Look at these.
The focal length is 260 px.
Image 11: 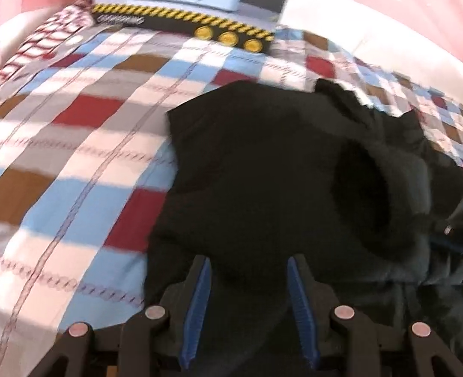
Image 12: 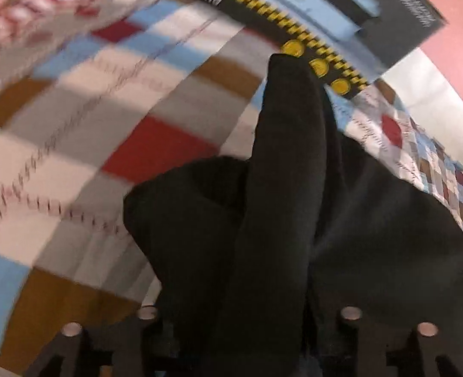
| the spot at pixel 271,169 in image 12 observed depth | 122 mm |
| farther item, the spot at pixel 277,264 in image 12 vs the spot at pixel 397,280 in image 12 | The spot at pixel 397,280 in image 12 |
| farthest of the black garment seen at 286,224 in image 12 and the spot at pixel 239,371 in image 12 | The black garment seen at 286,224 in image 12 |
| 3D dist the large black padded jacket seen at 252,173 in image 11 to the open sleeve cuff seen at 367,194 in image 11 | 111 mm |
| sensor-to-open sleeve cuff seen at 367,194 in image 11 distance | 219 mm |
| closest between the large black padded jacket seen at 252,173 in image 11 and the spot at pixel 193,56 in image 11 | The large black padded jacket seen at 252,173 in image 11 |
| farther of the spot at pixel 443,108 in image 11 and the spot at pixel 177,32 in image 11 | The spot at pixel 443,108 in image 11 |
